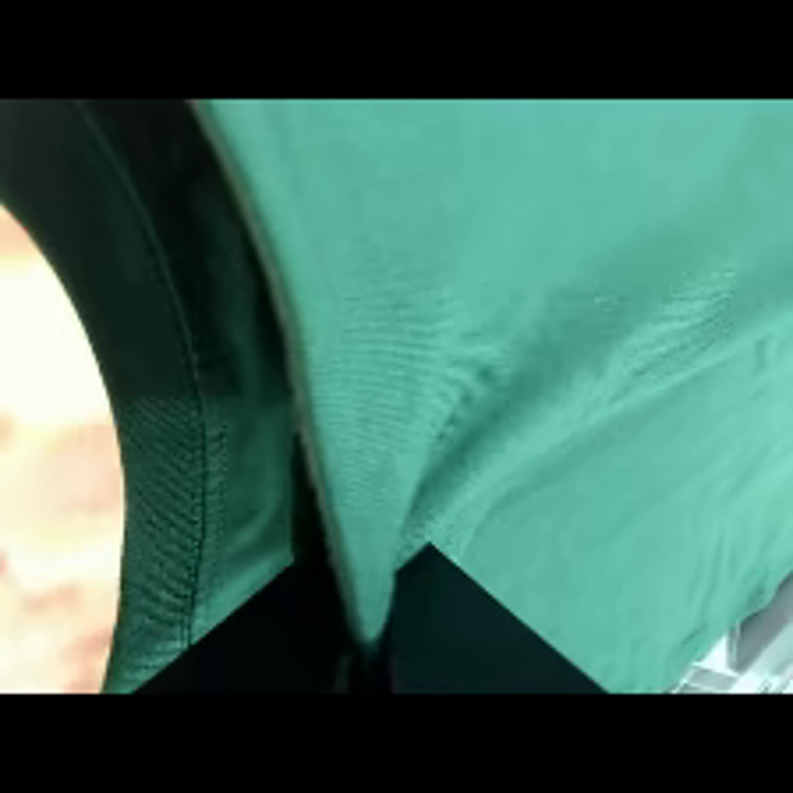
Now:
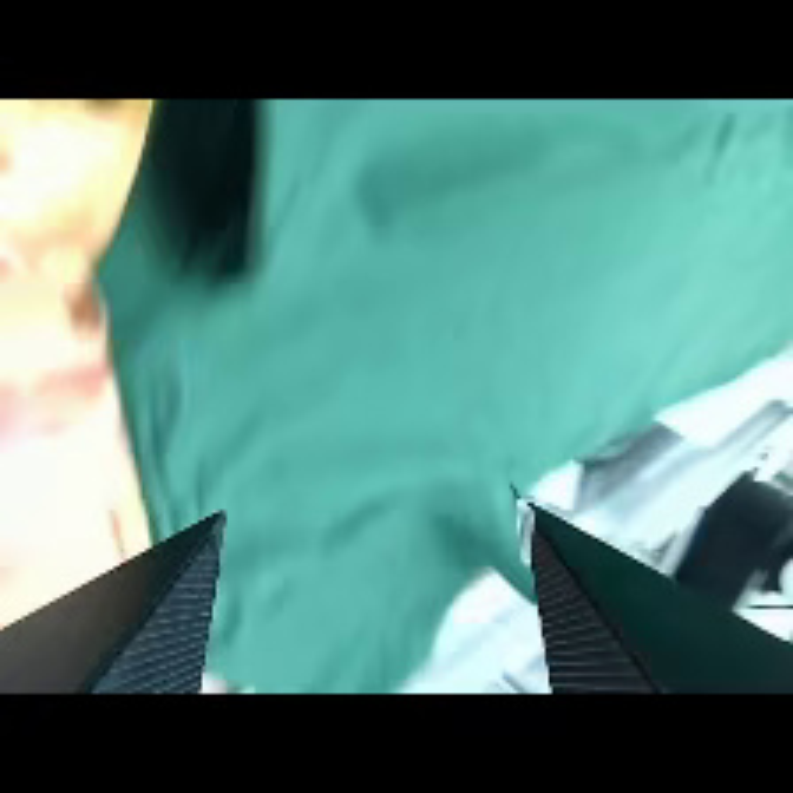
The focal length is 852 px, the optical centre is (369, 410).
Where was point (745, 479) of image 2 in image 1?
out of view
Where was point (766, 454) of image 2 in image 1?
out of view
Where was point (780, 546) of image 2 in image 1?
out of view
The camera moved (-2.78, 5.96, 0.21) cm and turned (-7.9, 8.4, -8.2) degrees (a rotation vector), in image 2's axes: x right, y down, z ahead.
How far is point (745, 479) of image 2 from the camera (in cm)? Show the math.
Same point in image 1: out of view, so can't triangulate
Estimated depth ≈ 81.3 cm
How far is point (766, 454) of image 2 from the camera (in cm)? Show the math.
Same point in image 1: out of view, so can't triangulate
Estimated depth ≈ 86.3 cm
